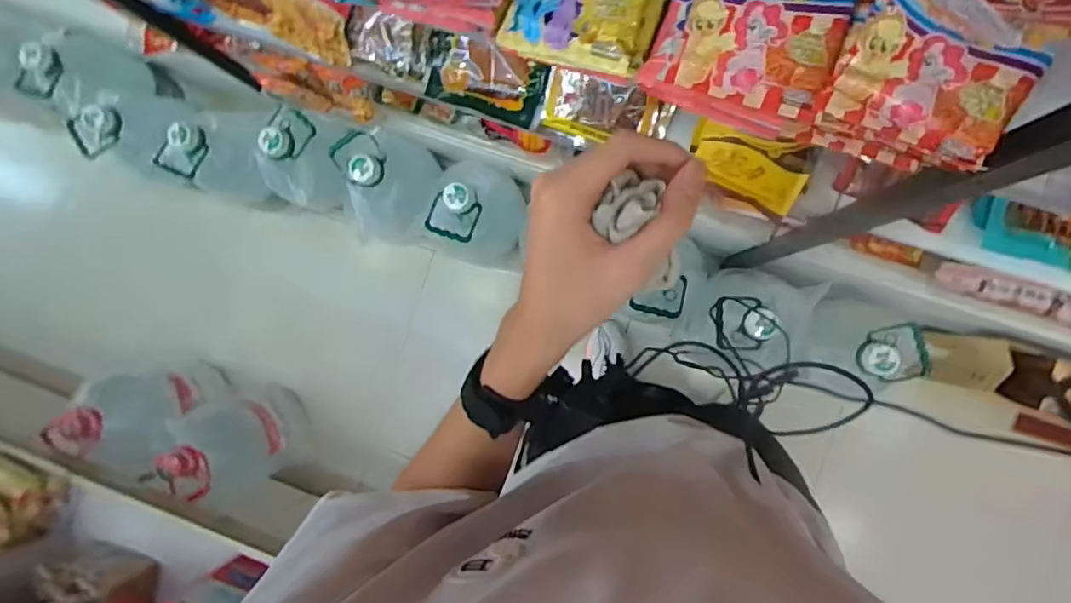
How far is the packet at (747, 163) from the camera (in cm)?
81.4
